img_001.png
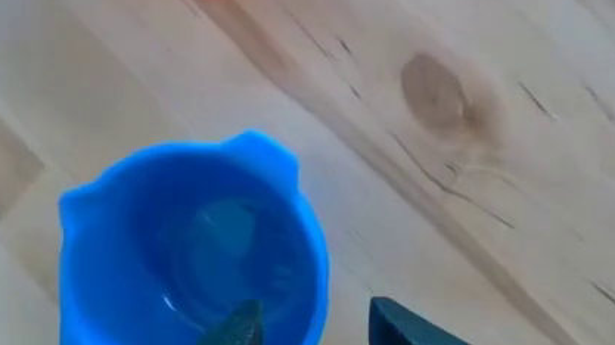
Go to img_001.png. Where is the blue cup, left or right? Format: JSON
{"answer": "left"}
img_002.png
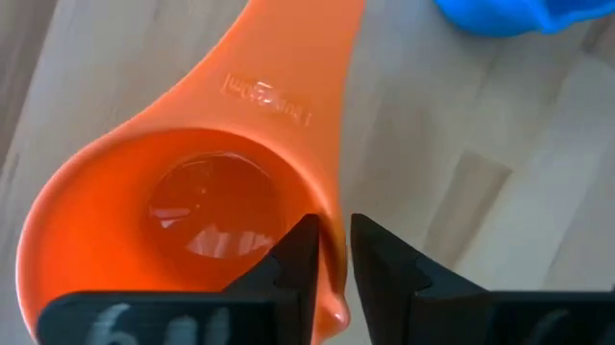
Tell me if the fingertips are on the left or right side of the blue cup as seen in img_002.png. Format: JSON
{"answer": "left"}
